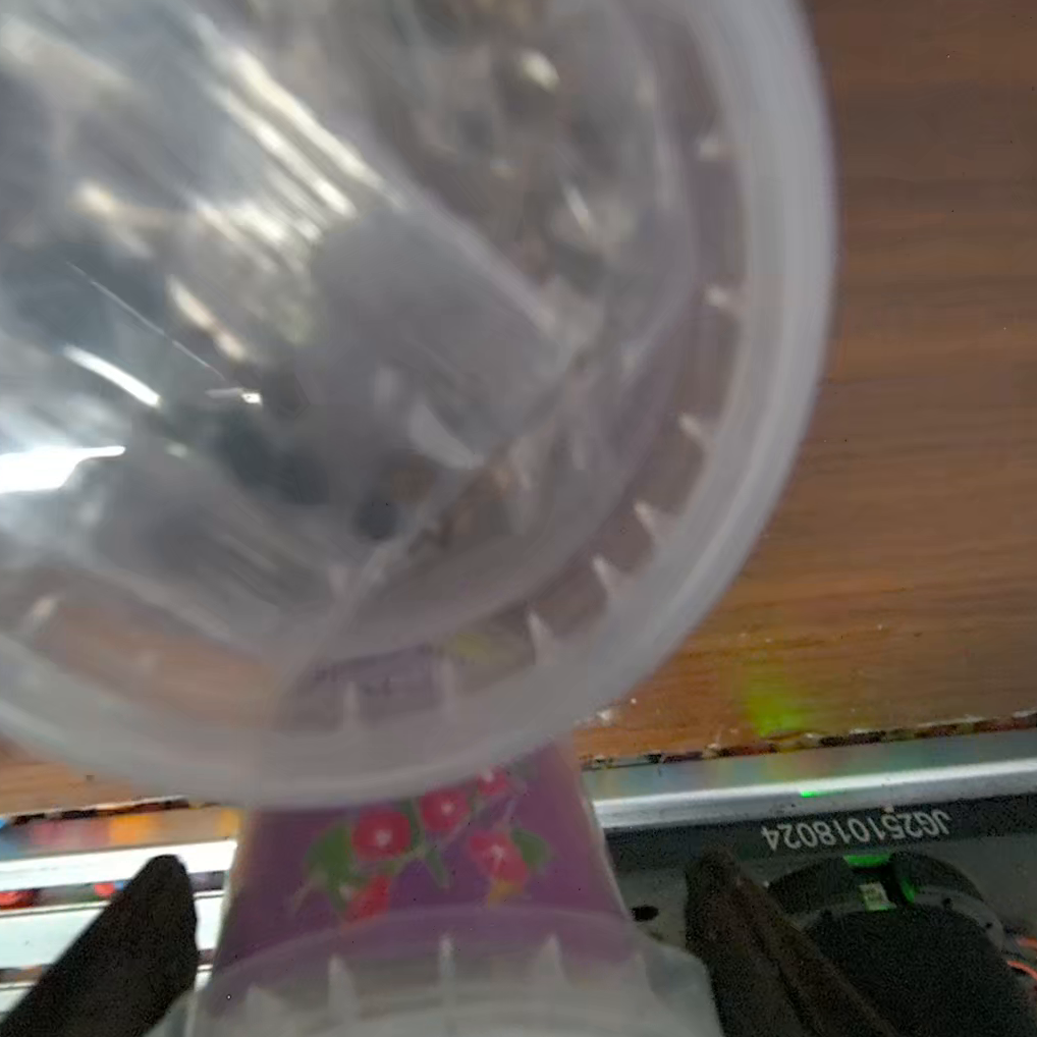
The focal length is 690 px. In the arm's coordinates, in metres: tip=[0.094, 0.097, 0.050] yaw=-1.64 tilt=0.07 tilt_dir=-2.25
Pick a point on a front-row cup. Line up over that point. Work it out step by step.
Front-row cup: at (441, 987)
Spot straight below the gripper: (419, 661)
Offset right in the image ~ -0.001 m
Offset up in the image ~ 0.023 m, after correcting for the viewing angle (in raw pixels, the point is below the landing spot)
Image right, in the arm's axes = (cos(yaw), sin(yaw)) = (cos(-1.64), sin(-1.64)) = (-0.069, -0.998)
Image up, in the arm's axes = (-sin(yaw), cos(yaw)) = (0.998, -0.069)
Move = offset right * image right + offset up * image up = -0.001 * (-0.069, -0.998) + 0.023 * (0.998, -0.069) = (0.023, -0.001) m
Target = tip + move = (0.094, 0.097) + (0.023, -0.001) = (0.117, 0.096) m
Length of the move = sqrt(0.023**2 + (-0.001)**2) = 0.023 m
Lined up before moving (within 0.02 m)? 0.023 >= 0.02, so no
